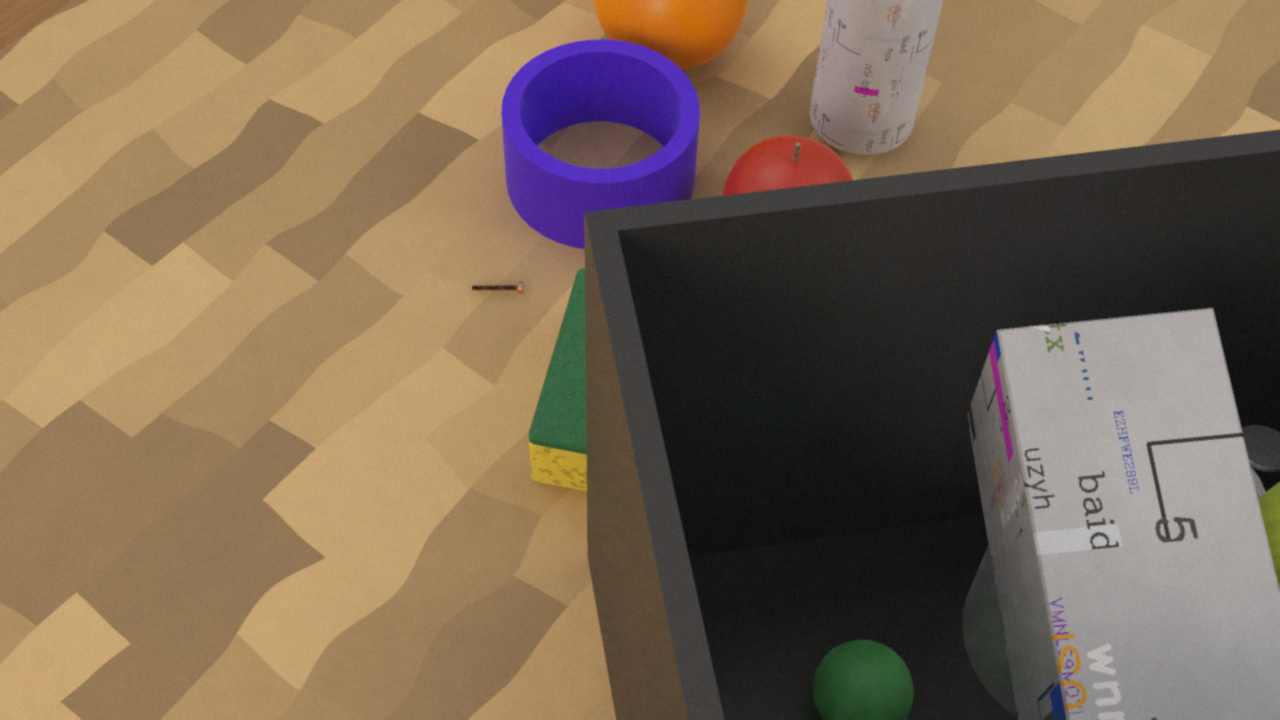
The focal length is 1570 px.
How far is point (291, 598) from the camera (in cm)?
63.9
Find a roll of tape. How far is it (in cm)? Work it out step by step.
Location: (596, 96)
Endpoints: (504, 149), (697, 136)
Size in the image = sqrt((697 - 504)^2 + (149 - 136)^2) = 193 px
Actual size ≈ 9.0 cm
Distance = focal length * actual size / size in the image = 1570 * 9.0 / 193 = 73.2 cm
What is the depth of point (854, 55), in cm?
73.3
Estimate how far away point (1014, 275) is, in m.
0.526
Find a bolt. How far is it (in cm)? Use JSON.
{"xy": [501, 287], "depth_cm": 72.9}
